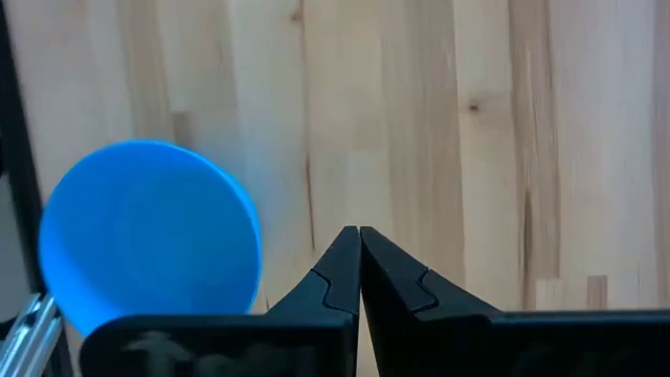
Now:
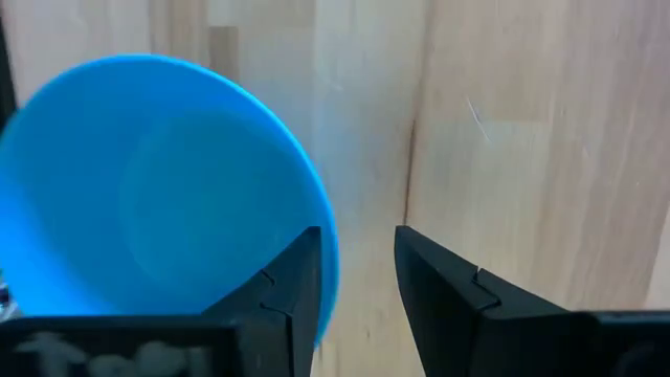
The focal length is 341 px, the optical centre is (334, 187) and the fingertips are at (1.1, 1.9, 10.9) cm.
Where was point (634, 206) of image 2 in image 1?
[443, 194]
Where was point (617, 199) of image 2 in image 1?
[432, 191]
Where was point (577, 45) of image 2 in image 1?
[392, 103]
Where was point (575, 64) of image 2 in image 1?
[393, 114]
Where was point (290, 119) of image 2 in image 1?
[230, 164]
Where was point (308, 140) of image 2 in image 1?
[243, 177]
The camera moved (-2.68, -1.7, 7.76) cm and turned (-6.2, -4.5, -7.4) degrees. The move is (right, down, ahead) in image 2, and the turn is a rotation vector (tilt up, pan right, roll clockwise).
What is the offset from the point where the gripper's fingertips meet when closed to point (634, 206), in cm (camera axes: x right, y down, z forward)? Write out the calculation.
In image 1: (443, 194)
Lens distortion: small
Corrected for the turn = (443, 194) rotated by (6.2, 4.5, 7.4) degrees = (474, 173)
Disparity in x = 474 - 634 = -160 px
Pixels from centre = 474 - 334 = 140 px
Depth = (focal length * move right - pixels from centre * move ahead) / disparity = (341 * (-2.68) - 140 * 7.76) / (-160) = (-913.88 - 1086.4) / (-160) = -2000.28 / (-160) = 12.5 cm
Right of the camera: about 11.2 cm
Down from the camera: about 0.7 cm
Offset = (right, down, depth) - fingertips = (11.2, 0.7, 12.5) - (1.1, 1.9, 10.9) = (10.1, -1.2, 1.6) cm
Between the fingers? no
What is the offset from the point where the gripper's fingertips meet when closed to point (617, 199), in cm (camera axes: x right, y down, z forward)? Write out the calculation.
In image 1: (432, 191)
Lens distortion: small
Corrected for the turn = (432, 191) rotated by (6.2, 4.5, 7.4) degrees = (463, 168)
Disparity in x = 463 - 617 = -154 px
Pixels from centre = 463 - 334 = 129 px
Depth = (focal length * move right - pixels from centre * move ahead) / disparity = (341 * (-2.68) - 129 * 7.76) / (-154) = (-913.88 - 1001.04) / (-154) = -1914.92 / (-154) = 12.4 cm
Right of the camera = (x - centre x) * depth / focal length = (617 - 334) * 12.4 / 341 = 10.3 cm
Down from the camera = (y - centre y) * depth / focal length = (199 - 187) * 12.4 / 341 = 0.4 cm
Offset = (right, down, depth) - fingertips = (10.3, 0.4, 12.4) - (1.1, 1.9, 10.9) = (9.2, -1.5, 1.5) cm
Between the fingers? no
